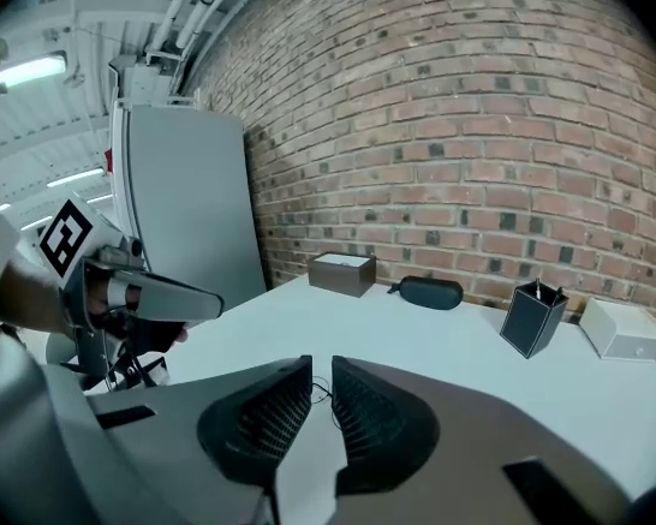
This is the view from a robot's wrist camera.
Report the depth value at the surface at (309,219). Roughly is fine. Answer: It's 71cm away.
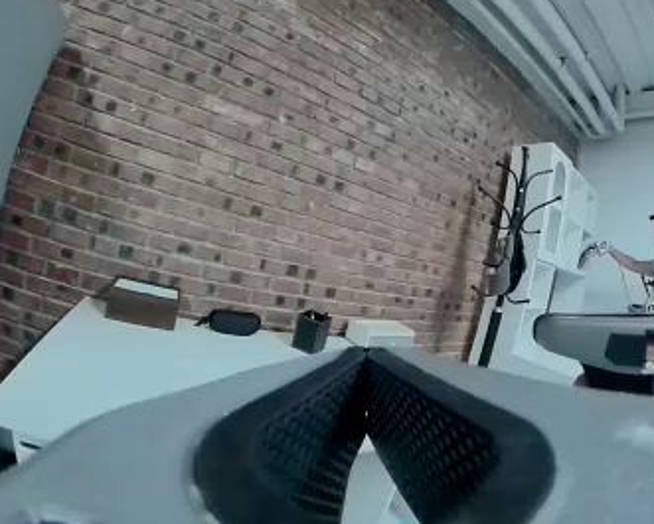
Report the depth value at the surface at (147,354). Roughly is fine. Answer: It's 68cm away.
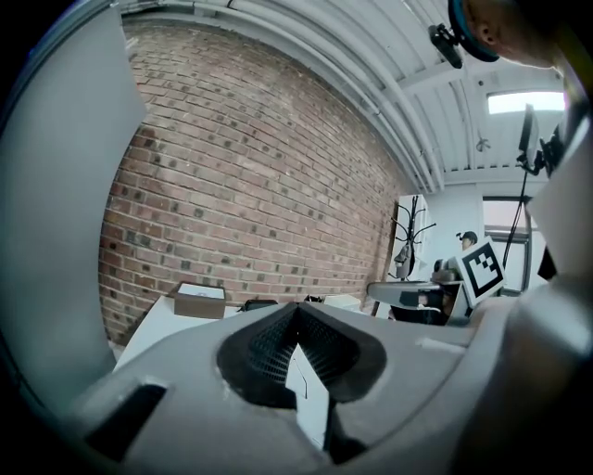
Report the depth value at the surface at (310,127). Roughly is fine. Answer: It's 78cm away.
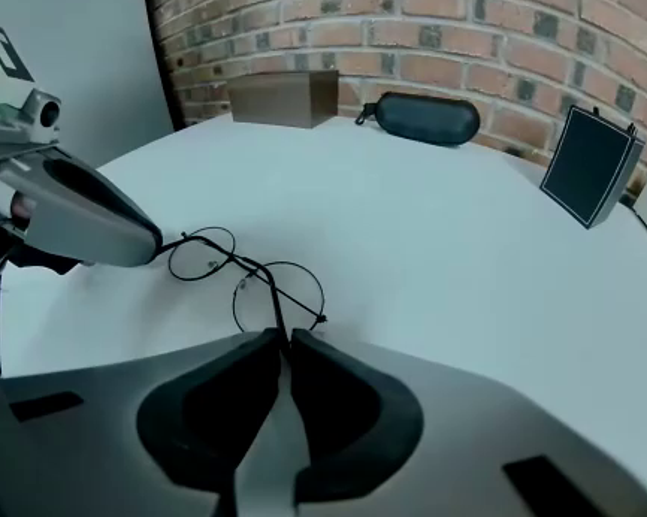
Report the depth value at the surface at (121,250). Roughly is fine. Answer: It's 10cm away.
